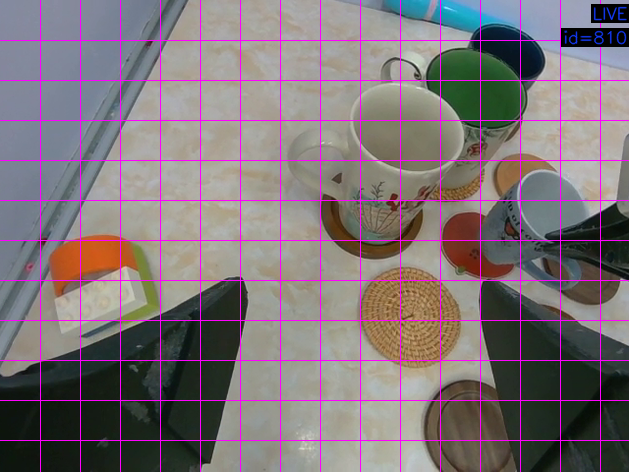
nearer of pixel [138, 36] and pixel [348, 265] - pixel [348, 265]
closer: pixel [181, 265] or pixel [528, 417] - pixel [528, 417]
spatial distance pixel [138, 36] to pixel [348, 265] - 42.6 cm
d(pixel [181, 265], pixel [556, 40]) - 63.8 cm
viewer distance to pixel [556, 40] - 62.3 cm
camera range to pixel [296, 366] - 38.3 cm
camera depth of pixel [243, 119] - 50.4 cm
